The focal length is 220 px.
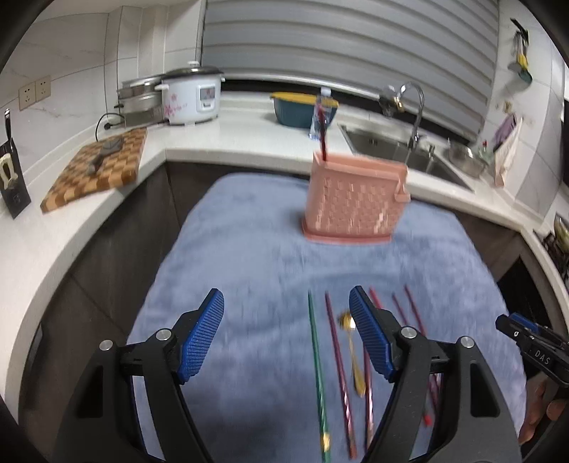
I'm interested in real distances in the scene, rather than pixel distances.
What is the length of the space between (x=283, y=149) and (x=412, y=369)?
601 mm

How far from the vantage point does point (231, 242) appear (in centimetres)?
36.5

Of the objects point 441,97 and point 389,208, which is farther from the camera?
point 441,97

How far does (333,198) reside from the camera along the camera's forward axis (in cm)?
34.1

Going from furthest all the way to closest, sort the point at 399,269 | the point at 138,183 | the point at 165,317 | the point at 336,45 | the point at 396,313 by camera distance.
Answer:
1. the point at 336,45
2. the point at 138,183
3. the point at 399,269
4. the point at 396,313
5. the point at 165,317

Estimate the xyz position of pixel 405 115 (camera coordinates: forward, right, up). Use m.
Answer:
(0.968, 0.674, 0.646)

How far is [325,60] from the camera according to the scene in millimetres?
811

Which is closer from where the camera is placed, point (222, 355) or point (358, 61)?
point (222, 355)

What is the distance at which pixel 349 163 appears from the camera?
14.24 inches

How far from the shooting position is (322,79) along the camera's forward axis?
2.898ft

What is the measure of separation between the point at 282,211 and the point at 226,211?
11.4 centimetres

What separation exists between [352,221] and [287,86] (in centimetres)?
94.2

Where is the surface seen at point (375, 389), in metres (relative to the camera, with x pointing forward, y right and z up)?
(0.199, 0.111, -0.194)

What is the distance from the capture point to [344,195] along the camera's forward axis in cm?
33.5

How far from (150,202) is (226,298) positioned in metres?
0.43

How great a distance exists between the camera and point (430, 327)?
0.26m

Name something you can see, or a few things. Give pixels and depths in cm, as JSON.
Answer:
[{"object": "green chopstick", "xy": [317, 356], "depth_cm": 23.2}, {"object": "blue towel", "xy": [249, 256], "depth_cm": 34.6}]

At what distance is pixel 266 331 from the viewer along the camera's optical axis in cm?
25.3
